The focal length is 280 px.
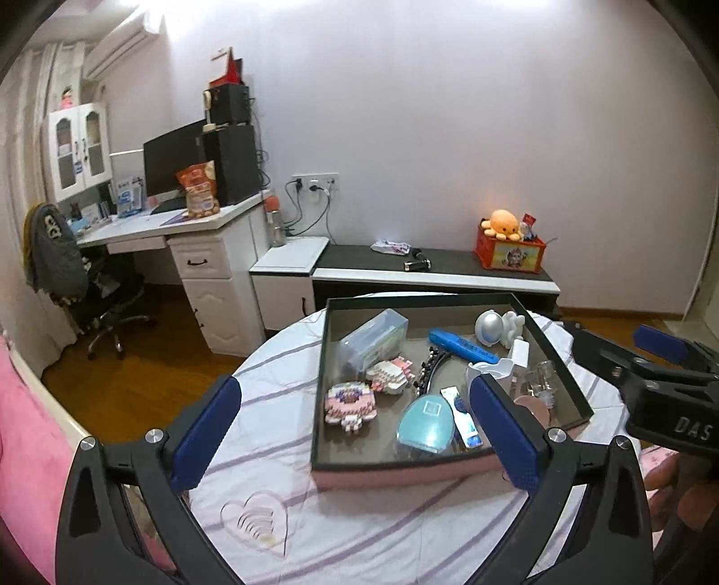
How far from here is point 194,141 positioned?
3.623 ft

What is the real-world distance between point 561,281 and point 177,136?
2.424m

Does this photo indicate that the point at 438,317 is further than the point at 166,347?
No

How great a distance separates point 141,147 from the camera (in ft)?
4.212

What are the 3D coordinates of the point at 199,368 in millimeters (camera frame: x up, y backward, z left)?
(-376, -1245, 798)

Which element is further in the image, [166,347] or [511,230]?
[166,347]

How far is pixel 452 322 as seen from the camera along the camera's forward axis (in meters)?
0.390

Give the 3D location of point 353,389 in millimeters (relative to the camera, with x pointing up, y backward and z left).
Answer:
(-98, -281, -1)

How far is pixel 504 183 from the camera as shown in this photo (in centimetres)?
118.8

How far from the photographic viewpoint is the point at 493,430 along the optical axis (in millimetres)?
84

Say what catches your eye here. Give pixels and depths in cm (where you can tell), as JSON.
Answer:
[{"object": "office chair", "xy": [108, 306]}, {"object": "blue case", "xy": [463, 346], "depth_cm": 33.9}, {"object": "striped white cloth", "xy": [360, 518], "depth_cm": 18.3}, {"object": "teal oval case", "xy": [425, 425], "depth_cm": 22.9}, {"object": "clear plastic box", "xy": [373, 342]}, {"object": "white desk", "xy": [189, 225], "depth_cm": 94.8}]

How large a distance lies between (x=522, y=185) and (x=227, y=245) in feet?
4.780

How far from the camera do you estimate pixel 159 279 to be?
1.847 meters

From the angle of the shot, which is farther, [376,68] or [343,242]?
[343,242]

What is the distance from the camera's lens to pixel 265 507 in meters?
0.187

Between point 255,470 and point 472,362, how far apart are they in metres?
0.287

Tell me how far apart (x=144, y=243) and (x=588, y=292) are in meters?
2.628

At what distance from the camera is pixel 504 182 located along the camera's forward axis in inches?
46.70
